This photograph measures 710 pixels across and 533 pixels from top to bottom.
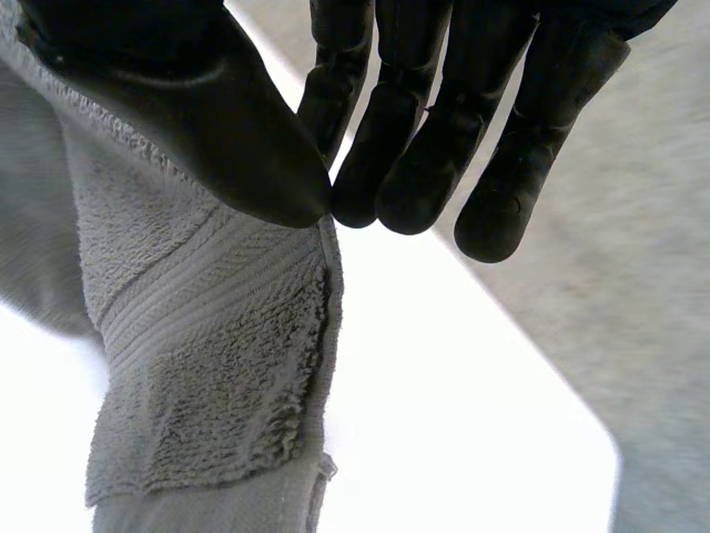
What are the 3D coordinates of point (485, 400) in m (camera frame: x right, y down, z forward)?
(0.169, 0.173, 0.550)

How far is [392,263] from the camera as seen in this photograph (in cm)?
62.6

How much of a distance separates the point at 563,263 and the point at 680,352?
0.637 feet

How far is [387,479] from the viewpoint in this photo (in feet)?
1.297

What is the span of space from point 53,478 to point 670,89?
73.5 cm

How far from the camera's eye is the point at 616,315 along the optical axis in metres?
0.641

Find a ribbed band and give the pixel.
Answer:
[211, 295]

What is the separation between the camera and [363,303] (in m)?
0.531

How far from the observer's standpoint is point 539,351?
71.8cm

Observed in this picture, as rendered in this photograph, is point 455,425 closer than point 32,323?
No

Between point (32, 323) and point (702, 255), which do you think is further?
point (702, 255)

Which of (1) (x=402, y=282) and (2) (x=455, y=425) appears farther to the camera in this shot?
(1) (x=402, y=282)

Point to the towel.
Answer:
[211, 366]

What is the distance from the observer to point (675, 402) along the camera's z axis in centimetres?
62.3

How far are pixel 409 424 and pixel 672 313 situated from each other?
1.387 feet

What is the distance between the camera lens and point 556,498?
513 millimetres

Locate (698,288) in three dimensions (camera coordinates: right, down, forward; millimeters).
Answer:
(461, 34, 575)

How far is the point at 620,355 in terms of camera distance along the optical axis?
0.650m

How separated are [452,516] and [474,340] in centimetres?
26.3
